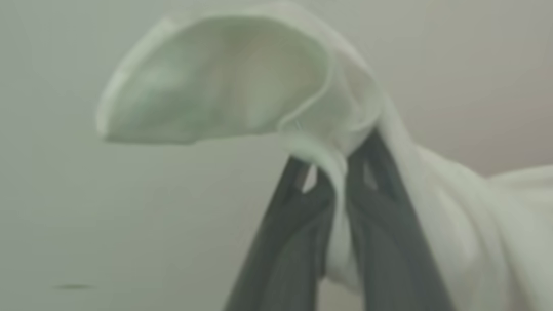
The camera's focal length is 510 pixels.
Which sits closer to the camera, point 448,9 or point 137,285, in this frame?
point 448,9

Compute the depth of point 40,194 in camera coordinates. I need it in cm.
25.1 cm

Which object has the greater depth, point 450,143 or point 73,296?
point 73,296

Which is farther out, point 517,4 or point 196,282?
point 196,282

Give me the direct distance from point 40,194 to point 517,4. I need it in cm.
22.9 cm

